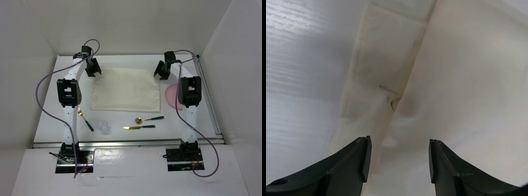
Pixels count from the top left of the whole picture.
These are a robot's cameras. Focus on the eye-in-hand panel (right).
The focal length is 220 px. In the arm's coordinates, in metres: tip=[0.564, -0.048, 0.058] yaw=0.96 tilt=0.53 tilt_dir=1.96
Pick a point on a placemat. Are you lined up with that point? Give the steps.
Placemat: at (480, 95)
Going straight down, the gripper lands at: (388, 125)
Gap right in the image ≈ 0.081 m
Gap up in the image ≈ 0.017 m
Image right, in the arm's axes = (cos(yaw), sin(yaw)) = (cos(0.96), sin(0.96)) = (0.574, 0.819)
Image up, in the arm's axes = (-sin(yaw), cos(yaw)) = (-0.819, 0.574)
Move = gap right × image right + gap up × image up = 0.081 × (0.574, 0.819) + 0.017 × (-0.819, 0.574) = (0.033, 0.076) m
Target = tip + move = (0.564, -0.048) + (0.033, 0.076) = (0.597, 0.028) m
Distance to move = √(0.033² + 0.076²) = 0.083 m
Lined up (within 0.02 m)? 0.083 ≥ 0.02, so no
